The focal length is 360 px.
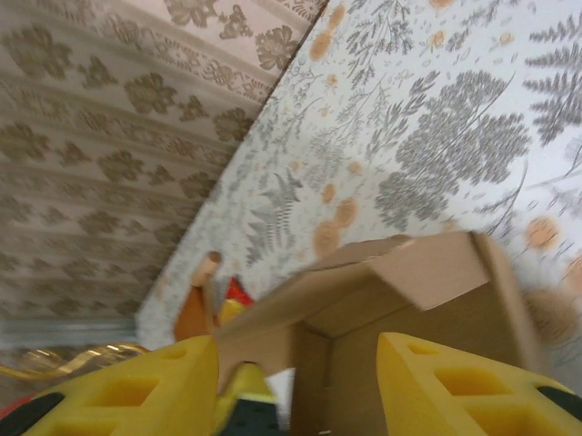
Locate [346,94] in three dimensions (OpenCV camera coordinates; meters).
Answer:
(0.062, -0.148, 0.423)

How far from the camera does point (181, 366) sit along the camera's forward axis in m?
0.073

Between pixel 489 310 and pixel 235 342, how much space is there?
197 mm

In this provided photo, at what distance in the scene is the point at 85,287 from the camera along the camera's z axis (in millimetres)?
772

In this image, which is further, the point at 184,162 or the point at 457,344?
the point at 184,162

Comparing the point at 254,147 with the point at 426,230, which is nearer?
the point at 426,230

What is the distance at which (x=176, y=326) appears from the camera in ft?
2.112

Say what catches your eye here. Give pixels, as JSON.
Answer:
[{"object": "box", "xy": [400, 282]}]

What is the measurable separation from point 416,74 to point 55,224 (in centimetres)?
62.7

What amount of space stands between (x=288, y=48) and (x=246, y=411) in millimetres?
477

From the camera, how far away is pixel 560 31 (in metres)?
0.256

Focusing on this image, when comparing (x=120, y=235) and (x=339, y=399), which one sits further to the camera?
(x=120, y=235)

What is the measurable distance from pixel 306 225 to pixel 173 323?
1.382 feet

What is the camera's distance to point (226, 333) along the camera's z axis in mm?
262

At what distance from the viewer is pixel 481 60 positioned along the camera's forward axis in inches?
11.74

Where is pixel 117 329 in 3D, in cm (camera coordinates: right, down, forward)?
(-44.7, 28.4, 89.6)

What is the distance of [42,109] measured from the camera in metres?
0.476

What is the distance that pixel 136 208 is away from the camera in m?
0.657
